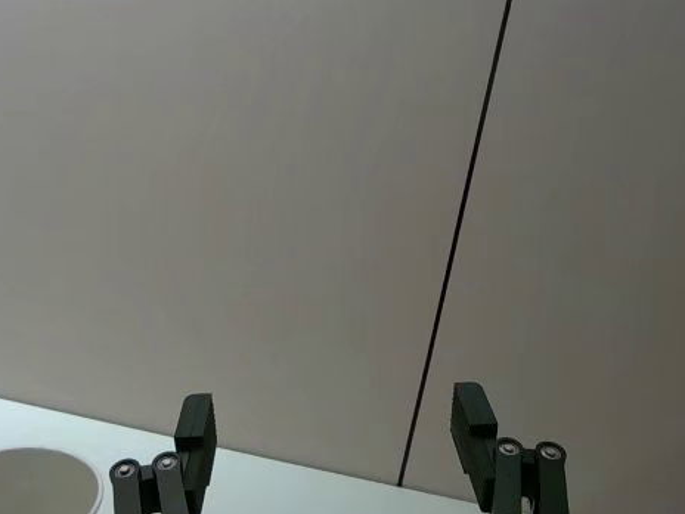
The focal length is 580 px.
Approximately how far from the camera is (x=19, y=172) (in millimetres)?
514

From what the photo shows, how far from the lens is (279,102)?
18.91 inches

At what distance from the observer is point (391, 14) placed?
0.454 meters

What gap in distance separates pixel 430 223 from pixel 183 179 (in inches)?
8.57

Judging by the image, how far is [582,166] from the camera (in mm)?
470

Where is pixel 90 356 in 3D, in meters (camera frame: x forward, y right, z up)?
(0.559, -0.245, -0.097)

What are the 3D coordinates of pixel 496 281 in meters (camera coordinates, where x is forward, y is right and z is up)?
(0.504, 0.131, -0.021)

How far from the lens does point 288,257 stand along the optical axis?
1.692 feet

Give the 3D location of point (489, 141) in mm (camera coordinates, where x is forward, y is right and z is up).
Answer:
(473, 119, 94)

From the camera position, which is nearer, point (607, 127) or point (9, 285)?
point (607, 127)

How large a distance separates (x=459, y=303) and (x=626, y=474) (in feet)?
0.727

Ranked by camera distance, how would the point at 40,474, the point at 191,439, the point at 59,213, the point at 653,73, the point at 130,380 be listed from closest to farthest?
the point at 191,439, the point at 40,474, the point at 653,73, the point at 59,213, the point at 130,380

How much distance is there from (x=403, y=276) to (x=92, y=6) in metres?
0.350

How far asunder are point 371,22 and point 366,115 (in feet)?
0.240

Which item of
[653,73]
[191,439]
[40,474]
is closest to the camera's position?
[191,439]

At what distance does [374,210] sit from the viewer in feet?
1.633

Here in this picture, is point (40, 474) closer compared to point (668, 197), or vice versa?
point (40, 474)

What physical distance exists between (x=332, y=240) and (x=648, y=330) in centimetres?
27.7

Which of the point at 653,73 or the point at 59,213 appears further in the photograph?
the point at 59,213

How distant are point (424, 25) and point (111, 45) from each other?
262 mm

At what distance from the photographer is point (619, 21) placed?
0.436 metres

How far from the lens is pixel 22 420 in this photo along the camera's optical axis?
0.548 meters

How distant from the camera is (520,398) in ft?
1.742
